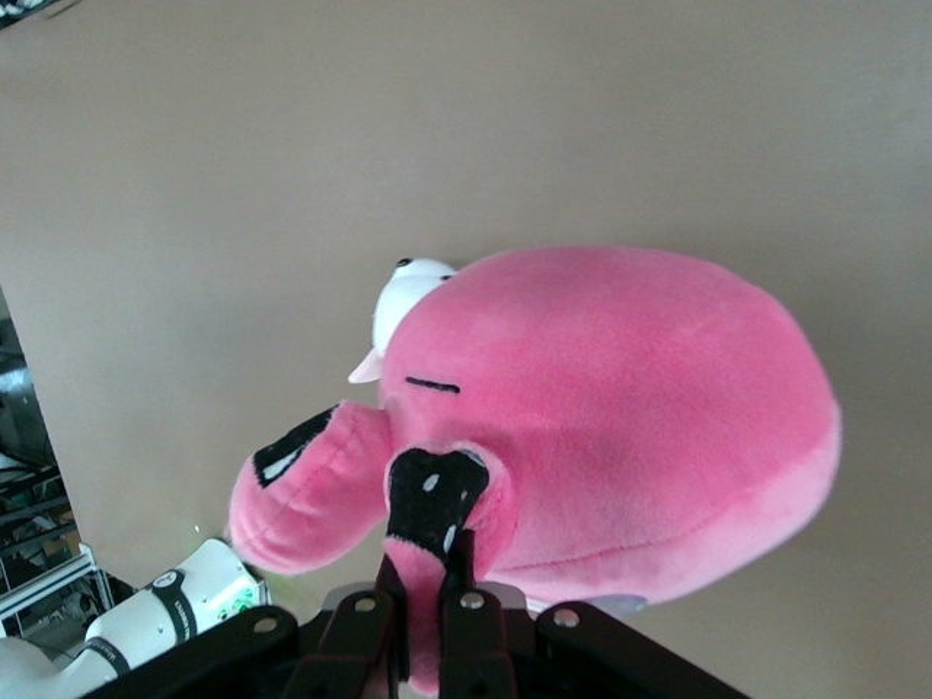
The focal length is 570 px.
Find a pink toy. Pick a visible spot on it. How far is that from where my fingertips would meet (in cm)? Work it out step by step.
Where the fingertips would meet: pixel (432, 557), depth ≈ 16.4 cm
Pink toy: pixel (616, 411), depth ≈ 19.4 cm
Forward = object depth - fingertip depth = 19.4 - 16.4 = 3.0 cm
Right of the fingertips ≈ 6.1 cm
Down from the fingertips ≈ -3.9 cm
Total distance = sqrt(forward^2 + right^2 + down^2) = sqrt(3.0^2 + 6.1^2 + (-3.9)^2) = 7.8 cm
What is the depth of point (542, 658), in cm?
10.6
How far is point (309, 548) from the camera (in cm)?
17.7
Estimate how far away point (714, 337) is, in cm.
20.9
